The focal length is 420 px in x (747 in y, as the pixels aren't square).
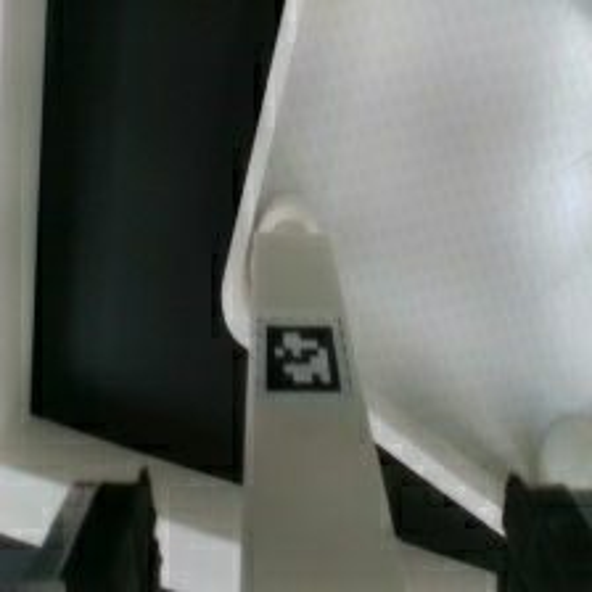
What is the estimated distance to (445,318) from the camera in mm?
216

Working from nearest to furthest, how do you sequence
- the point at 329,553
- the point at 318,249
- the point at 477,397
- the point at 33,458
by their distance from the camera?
the point at 329,553 → the point at 318,249 → the point at 33,458 → the point at 477,397

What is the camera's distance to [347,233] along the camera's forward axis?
20.9 cm

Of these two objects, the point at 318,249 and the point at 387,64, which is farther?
the point at 387,64

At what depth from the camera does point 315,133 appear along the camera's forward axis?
20.3cm

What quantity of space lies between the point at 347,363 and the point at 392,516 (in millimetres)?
137

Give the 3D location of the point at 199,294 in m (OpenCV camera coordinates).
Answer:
(-0.051, 0.001, 0.212)

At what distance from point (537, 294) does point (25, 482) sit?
0.252 metres

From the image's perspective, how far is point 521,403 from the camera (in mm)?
223

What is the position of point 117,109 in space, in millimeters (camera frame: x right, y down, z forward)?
(-87, -49, 200)

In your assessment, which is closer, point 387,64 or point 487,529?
point 387,64

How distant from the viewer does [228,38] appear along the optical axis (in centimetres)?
19.7

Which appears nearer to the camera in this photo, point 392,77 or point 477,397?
point 392,77

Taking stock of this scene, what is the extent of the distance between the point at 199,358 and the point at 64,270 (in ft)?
0.230

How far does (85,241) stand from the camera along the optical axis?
0.208 meters

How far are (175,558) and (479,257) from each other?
0.170 metres

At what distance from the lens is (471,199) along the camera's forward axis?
0.684ft

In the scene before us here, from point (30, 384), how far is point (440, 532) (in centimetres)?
22.1

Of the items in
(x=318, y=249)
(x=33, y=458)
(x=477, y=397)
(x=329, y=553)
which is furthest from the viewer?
(x=477, y=397)

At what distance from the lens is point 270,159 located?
0.204 m

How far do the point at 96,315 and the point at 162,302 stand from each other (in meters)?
0.033

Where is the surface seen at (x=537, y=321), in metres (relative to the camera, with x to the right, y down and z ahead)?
(0.123, 0.009, 0.218)

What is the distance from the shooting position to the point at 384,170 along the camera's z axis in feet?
0.675
